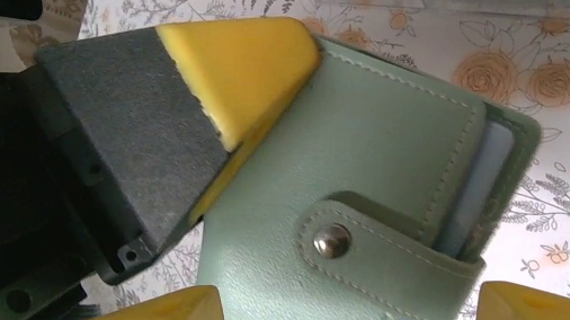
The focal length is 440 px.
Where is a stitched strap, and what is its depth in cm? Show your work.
Position in the image: (417, 283)
Edge pixels: (299, 230), (464, 299)
Apparent size = √((464 - 299)² + (299 - 230)²) = 179 px
True size ≈ 4.9 cm
Depth = focal length · true size / apparent size = 440 · 4.9 / 179 = 12.0 cm
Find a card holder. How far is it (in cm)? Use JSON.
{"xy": [320, 259], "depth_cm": 12.5}
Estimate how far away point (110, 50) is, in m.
0.103
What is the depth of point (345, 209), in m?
0.122
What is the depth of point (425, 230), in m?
0.123
